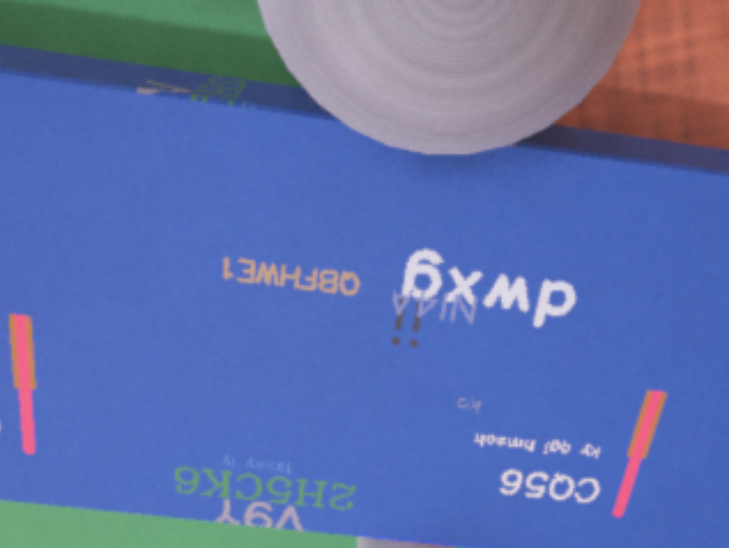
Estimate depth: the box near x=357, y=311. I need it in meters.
About 0.183 meters.
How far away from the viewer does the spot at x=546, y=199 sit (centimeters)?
About 16.9 centimeters.
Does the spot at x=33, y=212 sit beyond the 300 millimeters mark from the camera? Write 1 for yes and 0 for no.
0
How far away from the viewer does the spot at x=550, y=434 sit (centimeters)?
About 19.5 centimeters.
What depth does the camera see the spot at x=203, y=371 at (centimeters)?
About 19.2 centimeters.
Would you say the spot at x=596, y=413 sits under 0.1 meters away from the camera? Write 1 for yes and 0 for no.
0
